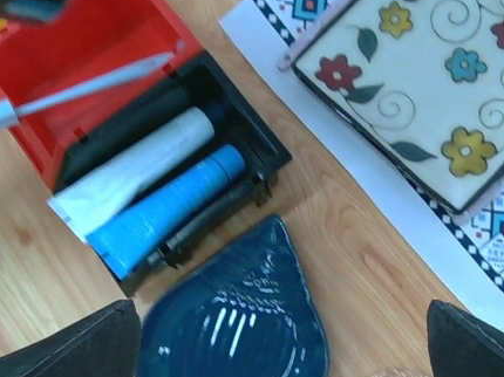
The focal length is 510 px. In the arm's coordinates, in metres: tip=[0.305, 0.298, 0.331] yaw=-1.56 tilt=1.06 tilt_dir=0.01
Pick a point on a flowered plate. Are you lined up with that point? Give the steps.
Flowered plate: at (445, 63)
Going straight down, the gripper lands at: (279, 334)
Offset right in the image: about 0.159 m
Offset up in the image: about 0.252 m
Image right, in the arm's axes = (cos(yaw), sin(yaw)) = (cos(-1.56), sin(-1.56)) = (0.011, -1.000)
Image up, in the arm's axes = (-sin(yaw), cos(yaw)) = (1.000, 0.011)
Move = offset right * image right + offset up * image up = 0.159 * (0.011, -1.000) + 0.252 * (1.000, 0.011) = (0.254, -0.156) m
Target = tip + move = (0.305, 0.298) + (0.254, -0.156) = (0.559, 0.142) m
Length of the move = sqrt(0.254^2 + (-0.156)^2) = 0.298 m
Lined up (within 0.02 m)? 0.298 >= 0.02, so no
